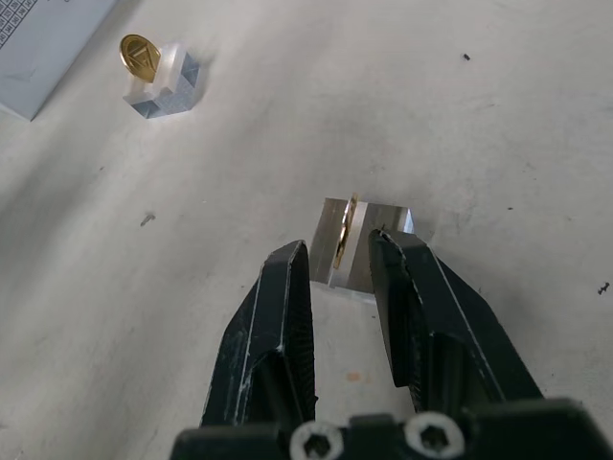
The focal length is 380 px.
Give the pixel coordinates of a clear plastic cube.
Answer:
[359, 263]

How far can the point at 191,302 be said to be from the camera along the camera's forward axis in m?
0.148

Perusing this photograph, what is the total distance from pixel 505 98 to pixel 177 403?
0.535ft

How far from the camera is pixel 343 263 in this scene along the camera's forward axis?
0.122 metres

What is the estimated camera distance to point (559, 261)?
0.112 metres

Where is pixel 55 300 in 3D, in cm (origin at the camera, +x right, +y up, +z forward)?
(-11.1, -3.3, 16.9)

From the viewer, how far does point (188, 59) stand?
19.6 cm

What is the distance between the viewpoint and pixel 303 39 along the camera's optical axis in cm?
19.0

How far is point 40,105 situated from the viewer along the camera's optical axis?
23.9cm

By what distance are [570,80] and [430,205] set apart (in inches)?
2.64

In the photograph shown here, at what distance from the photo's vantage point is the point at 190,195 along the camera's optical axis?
0.560 feet

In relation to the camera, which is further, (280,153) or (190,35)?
(190,35)

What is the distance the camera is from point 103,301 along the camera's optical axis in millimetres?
161

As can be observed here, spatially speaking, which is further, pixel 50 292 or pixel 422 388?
pixel 50 292

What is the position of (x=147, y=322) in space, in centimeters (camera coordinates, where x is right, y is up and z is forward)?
(-6.2, -3.8, 15.1)

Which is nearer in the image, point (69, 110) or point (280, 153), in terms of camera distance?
point (280, 153)

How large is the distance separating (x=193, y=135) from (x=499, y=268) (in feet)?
0.478

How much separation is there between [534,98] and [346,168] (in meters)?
0.072
